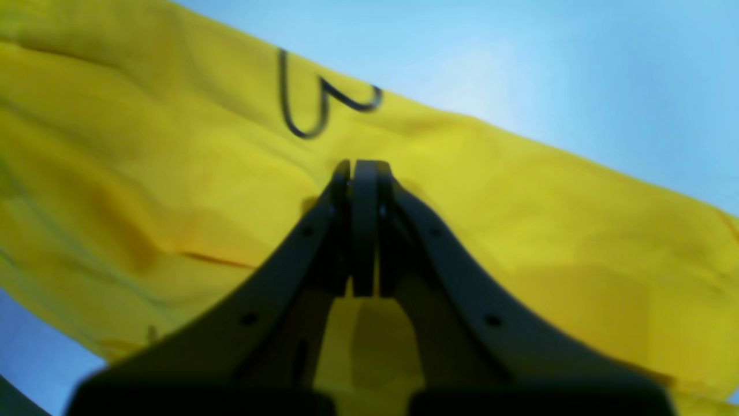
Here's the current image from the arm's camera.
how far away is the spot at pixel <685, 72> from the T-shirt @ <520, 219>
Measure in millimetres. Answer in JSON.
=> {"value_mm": 99}
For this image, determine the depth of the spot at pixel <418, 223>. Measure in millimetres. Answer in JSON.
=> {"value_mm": 84}
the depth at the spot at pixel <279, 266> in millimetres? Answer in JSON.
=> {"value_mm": 71}
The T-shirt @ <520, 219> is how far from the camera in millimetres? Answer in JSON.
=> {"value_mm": 141}
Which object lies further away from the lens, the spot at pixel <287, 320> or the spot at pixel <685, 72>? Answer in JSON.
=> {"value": "spot at pixel <685, 72>"}
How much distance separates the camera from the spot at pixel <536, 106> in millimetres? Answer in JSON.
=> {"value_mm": 148}
